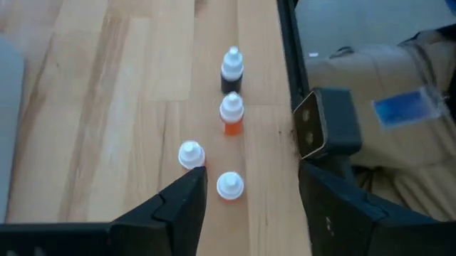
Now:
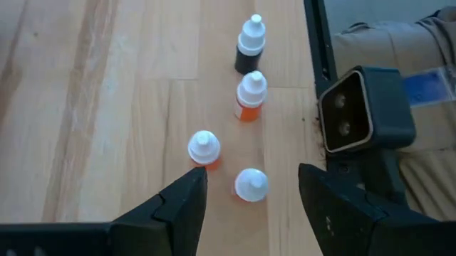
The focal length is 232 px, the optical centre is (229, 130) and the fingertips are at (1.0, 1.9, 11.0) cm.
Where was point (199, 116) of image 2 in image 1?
[190, 131]
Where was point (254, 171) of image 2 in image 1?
[232, 174]
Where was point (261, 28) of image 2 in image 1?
[238, 58]
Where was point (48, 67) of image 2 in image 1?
[66, 91]
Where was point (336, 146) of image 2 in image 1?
[305, 153]
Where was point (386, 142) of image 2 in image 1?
[338, 149]
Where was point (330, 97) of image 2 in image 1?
[299, 112]
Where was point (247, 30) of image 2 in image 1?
[227, 60]
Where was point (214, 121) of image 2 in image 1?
[203, 135]
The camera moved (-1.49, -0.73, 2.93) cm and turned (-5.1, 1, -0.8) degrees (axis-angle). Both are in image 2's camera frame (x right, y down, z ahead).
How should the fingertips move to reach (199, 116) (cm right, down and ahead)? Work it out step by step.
Same point in image 1: (190, 131)
Lens distortion: small, but the shift is too small to rely on once the turn is undone
Depth by eye ≈ 16.8 cm
Right of the camera = (x - centre x) * depth / focal length = (199 - 229) * 16.8 / 232 = -2.2 cm
Down from the camera = (y - centre y) * depth / focal length = (116 - 130) * 16.8 / 232 = -1.0 cm
From the fingertips = (right, down, depth) - fingertips = (-2.2, -1.0, 16.8) - (1.0, 1.9, 11.0) = (-3.2, -2.9, 5.8) cm
Would closing now pinch that exact spot? no
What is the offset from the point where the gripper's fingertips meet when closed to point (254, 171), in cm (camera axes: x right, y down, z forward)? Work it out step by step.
Same point in image 1: (232, 174)
Lens distortion: small
With the camera's turn undone = (232, 174) rotated by (5.1, -1, 0.8) degrees = (227, 153)
Disparity in x = 227 - 254 = -27 px
Pixels from centre = 227 - 229 = -2 px
Depth = (focal length * move right - pixels from centre * move ahead) / disparity = (232 * (-1.49) - (-2) * 2.93) / (-27) = (-345.68 - (-5.86)) / (-27) = -339.82 / (-27) = 12.6 cm
Right of the camera = (x - centre x) * depth / focal length = (254 - 229) * 12.6 / 232 = 1.4 cm
Down from the camera = (y - centre y) * depth / focal length = (171 - 130) * 12.6 / 232 = 2.2 cm
From the fingertips = (right, down, depth) - fingertips = (1.4, 2.2, 12.6) - (1.0, 1.9, 11.0) = (0.4, 0.3, 1.6) cm
Would closing now pinch that exact spot? maybe
